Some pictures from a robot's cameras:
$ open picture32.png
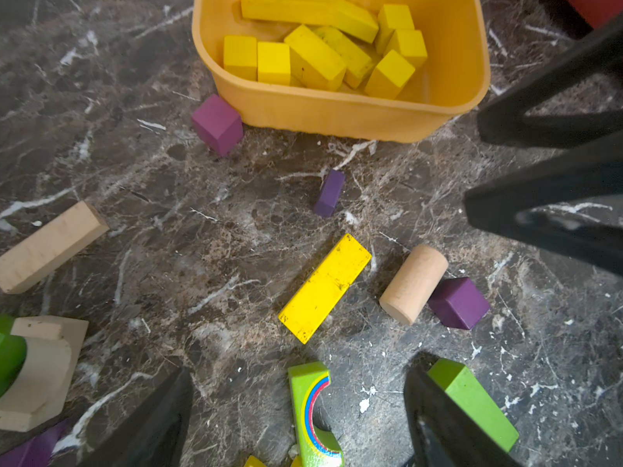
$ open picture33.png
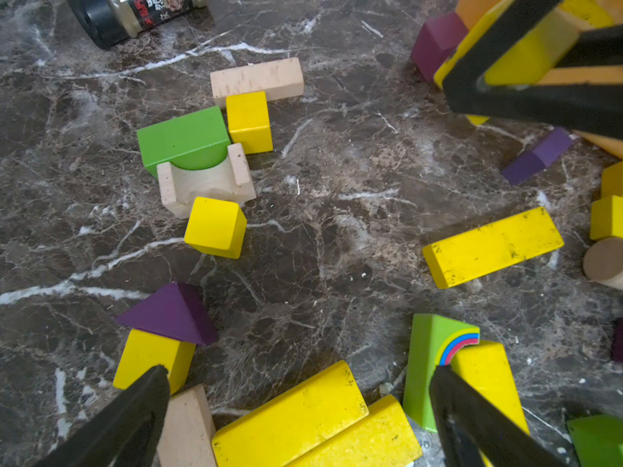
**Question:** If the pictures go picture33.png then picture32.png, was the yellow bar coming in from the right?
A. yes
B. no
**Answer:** A

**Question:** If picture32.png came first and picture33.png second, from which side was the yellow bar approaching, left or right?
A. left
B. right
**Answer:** A

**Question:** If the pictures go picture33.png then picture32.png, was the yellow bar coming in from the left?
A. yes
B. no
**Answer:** B

